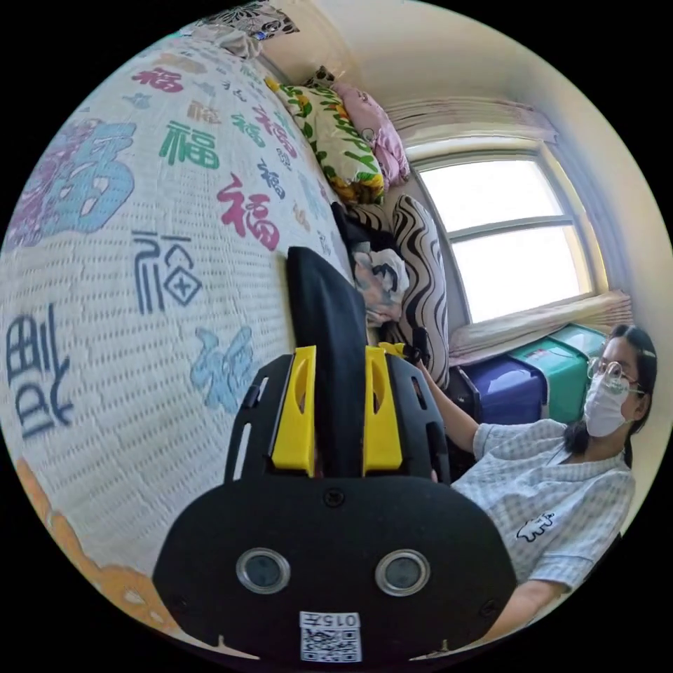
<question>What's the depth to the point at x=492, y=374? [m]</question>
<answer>0.872</answer>
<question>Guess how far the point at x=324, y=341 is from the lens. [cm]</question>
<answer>28.6</answer>
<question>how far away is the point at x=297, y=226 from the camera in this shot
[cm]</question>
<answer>35.0</answer>
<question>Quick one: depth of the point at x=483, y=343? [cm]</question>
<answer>102.4</answer>
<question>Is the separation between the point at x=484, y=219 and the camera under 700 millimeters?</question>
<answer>no</answer>
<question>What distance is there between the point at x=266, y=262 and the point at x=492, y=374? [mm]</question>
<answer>1153</answer>
